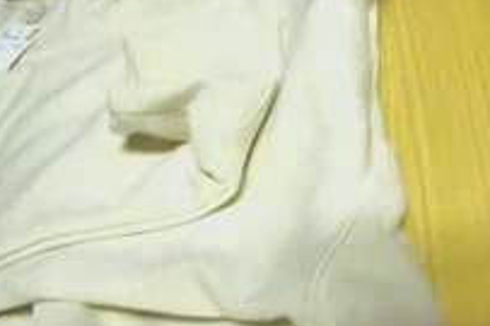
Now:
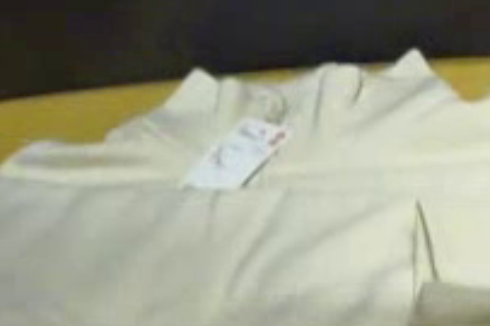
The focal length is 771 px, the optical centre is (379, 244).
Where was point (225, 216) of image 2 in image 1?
out of view
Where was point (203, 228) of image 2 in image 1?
out of view
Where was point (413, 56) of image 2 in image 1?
out of view
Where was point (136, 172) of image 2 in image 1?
out of view
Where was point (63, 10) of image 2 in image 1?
out of view
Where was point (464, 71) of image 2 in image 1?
out of view
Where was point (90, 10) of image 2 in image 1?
out of view
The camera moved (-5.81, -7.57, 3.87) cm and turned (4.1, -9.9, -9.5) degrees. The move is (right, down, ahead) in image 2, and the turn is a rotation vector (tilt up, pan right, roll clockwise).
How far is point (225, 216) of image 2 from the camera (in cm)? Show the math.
Same point in image 1: out of view, so can't triangulate
Depth ≈ 37.6 cm
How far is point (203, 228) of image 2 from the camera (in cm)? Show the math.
Same point in image 1: out of view, so can't triangulate
Depth ≈ 37.1 cm
